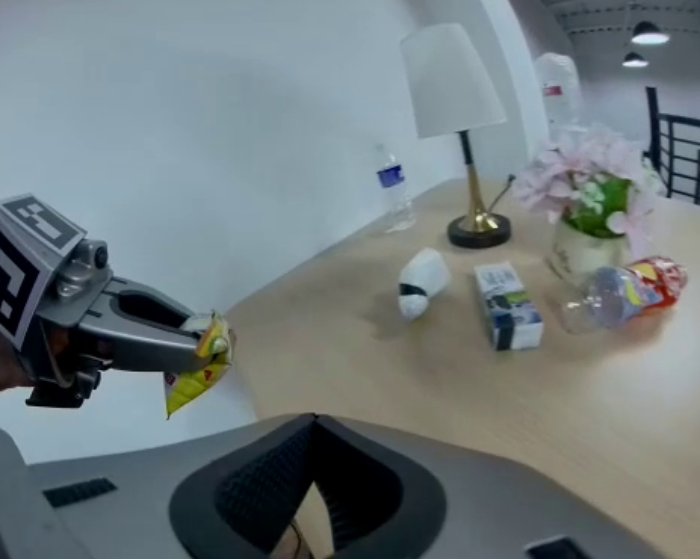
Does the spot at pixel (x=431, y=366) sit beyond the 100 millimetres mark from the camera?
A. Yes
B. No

A

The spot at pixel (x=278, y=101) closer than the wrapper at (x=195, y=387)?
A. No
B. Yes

A

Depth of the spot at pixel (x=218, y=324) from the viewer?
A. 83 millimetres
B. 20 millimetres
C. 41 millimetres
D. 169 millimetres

D

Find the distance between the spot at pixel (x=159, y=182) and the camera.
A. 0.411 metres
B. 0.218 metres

A

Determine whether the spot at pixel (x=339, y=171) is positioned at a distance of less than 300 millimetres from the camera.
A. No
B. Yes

A

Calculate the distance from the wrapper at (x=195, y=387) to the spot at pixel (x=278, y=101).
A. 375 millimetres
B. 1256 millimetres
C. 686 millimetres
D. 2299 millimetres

C

